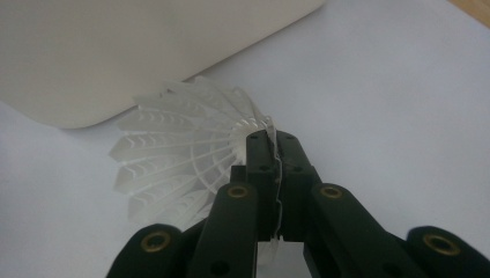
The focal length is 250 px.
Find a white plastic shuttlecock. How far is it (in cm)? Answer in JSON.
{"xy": [190, 125], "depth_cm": 14.8}
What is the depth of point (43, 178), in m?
0.141
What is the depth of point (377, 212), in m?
0.153
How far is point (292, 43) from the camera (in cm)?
19.9
